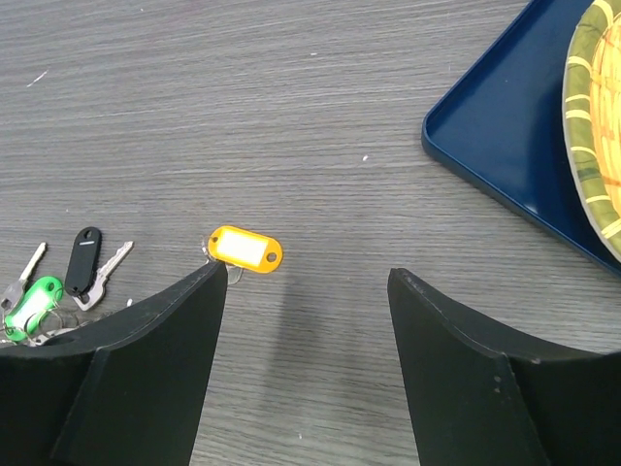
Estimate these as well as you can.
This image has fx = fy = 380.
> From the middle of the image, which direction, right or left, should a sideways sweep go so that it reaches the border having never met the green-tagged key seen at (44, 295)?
Right
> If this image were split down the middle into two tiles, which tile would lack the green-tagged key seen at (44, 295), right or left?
Right
